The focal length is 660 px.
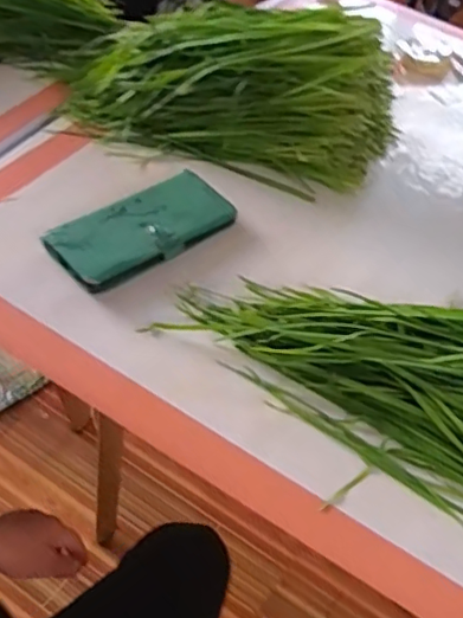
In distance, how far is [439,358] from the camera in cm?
48.5

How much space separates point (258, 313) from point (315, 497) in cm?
16.1

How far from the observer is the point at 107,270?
1.806 ft

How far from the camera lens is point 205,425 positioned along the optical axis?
1.586 feet

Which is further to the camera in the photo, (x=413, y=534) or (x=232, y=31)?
(x=232, y=31)

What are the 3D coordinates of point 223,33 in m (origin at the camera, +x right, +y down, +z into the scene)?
(-0.007, -0.262, 0.671)

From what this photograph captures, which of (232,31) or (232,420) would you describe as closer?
(232,420)

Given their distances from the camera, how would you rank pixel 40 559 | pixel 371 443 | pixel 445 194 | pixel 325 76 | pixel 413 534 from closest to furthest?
pixel 413 534, pixel 371 443, pixel 40 559, pixel 325 76, pixel 445 194

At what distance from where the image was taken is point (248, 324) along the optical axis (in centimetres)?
53.3

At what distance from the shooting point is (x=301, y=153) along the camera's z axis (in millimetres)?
662

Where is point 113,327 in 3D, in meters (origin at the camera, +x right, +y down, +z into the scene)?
(-0.095, 0.016, 0.534)

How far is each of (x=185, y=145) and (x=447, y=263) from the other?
286 mm

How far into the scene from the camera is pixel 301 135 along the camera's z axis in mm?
654

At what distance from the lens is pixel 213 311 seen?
55.0 centimetres

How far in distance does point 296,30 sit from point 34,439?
0.914 meters

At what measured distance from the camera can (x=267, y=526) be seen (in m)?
1.130

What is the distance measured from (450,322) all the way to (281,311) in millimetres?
132

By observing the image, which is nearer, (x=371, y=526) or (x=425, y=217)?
(x=371, y=526)

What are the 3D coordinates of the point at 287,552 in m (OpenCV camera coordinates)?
(0.098, 0.430, 1.122)

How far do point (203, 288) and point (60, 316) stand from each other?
0.120 meters

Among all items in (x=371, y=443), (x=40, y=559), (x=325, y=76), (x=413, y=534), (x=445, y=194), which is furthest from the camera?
(x=445, y=194)

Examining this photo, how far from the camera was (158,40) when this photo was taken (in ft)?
2.298

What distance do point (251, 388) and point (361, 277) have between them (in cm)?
17.1
